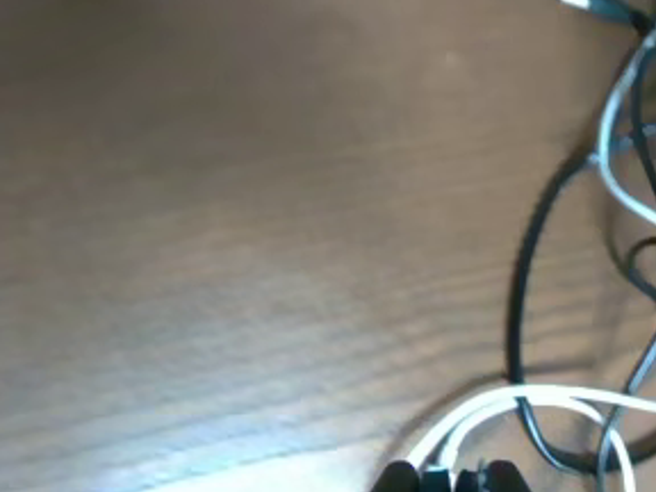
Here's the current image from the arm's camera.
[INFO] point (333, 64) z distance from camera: 255 mm
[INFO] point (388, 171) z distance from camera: 257 mm
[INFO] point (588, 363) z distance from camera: 271 mm
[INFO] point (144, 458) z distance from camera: 235 mm
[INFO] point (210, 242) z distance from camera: 243 mm
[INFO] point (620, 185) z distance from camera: 279 mm
